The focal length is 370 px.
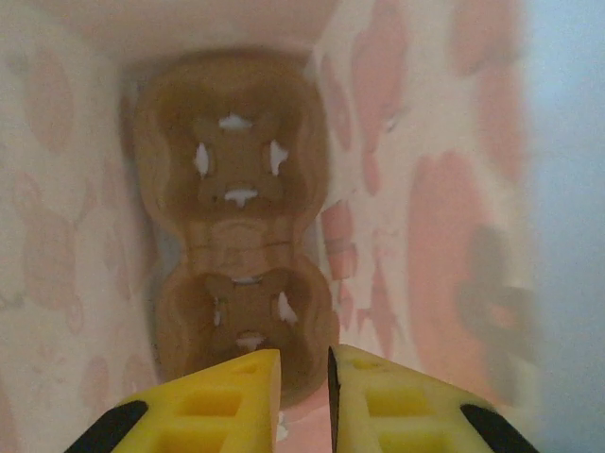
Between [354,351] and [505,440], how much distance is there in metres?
0.036

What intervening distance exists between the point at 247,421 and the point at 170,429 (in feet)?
0.040

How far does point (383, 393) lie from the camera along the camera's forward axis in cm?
7.0

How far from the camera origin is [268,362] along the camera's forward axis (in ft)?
0.265

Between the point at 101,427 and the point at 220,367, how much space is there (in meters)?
0.025

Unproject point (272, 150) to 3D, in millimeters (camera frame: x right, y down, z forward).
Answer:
(-15, -45, 220)

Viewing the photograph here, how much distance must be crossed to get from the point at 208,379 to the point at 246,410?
14mm

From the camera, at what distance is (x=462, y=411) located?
0.197 feet

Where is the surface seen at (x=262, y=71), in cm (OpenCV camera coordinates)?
(-1.9, -8.2, 19.3)

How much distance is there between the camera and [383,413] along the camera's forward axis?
70 millimetres

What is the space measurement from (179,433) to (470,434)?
0.045 metres

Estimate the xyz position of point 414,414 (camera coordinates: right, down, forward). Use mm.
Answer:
(21, 34, 66)

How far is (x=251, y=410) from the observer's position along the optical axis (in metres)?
0.063

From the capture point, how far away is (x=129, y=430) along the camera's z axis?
57 millimetres

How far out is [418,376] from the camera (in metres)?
0.072

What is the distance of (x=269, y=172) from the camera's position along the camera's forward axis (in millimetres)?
221

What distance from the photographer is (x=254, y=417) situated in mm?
62
